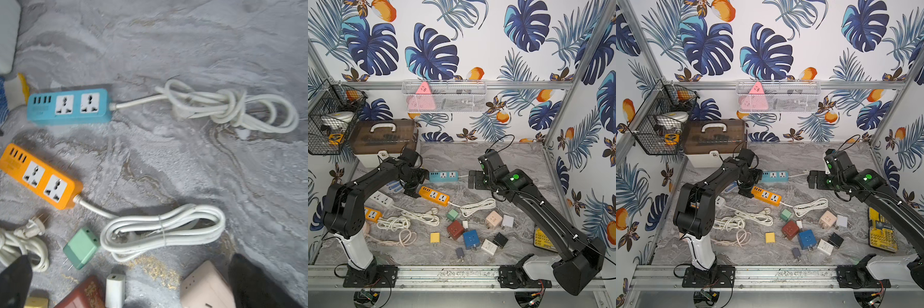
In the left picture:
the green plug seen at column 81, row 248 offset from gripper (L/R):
left by 8 centimetres
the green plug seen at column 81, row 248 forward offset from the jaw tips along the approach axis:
16 centimetres
